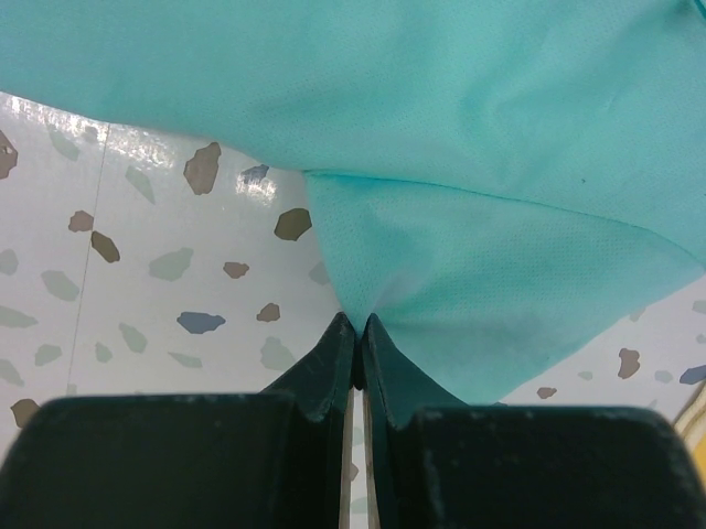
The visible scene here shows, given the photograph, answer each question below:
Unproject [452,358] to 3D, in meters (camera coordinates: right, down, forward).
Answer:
(0.039, 0.038, 0.186)

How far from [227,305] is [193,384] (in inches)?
1.79

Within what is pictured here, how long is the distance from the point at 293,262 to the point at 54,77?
0.336 ft

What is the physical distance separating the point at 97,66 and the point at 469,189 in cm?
13.5

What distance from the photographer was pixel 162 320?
0.186 m

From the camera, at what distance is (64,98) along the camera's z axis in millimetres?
145

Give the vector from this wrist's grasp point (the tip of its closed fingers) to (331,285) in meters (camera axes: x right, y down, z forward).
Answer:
(-0.012, -0.012, 0.037)

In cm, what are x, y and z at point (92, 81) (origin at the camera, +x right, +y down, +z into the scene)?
(-9.0, -6.3, 14.3)

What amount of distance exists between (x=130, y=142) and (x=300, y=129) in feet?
0.205

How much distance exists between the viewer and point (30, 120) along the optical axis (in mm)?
150

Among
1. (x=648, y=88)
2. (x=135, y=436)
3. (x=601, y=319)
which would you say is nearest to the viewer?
(x=135, y=436)

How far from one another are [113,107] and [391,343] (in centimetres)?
12.4

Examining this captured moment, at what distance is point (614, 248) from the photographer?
0.178 m

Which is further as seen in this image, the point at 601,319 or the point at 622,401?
the point at 622,401

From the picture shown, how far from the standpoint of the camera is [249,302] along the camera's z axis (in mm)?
186

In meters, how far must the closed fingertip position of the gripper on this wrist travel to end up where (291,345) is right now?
0.058

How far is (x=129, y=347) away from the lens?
0.190 metres

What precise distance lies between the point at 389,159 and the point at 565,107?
0.227 ft

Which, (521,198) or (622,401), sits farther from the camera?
(622,401)

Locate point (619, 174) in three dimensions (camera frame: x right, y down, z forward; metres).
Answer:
(0.102, -0.038, 0.171)

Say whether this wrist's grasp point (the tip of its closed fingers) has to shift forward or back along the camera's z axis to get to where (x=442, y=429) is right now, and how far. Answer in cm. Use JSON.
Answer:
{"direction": "back", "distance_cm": 11.7}

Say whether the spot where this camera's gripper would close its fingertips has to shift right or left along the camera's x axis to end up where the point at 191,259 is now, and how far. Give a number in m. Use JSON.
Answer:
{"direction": "left", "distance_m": 0.068}

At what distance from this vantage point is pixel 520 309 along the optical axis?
0.591 feet

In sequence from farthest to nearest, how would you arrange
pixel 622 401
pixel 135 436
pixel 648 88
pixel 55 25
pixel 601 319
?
pixel 622 401
pixel 601 319
pixel 648 88
pixel 55 25
pixel 135 436

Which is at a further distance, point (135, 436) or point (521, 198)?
point (521, 198)

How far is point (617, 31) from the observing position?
5.96 inches

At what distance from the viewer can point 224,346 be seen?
19.4 cm
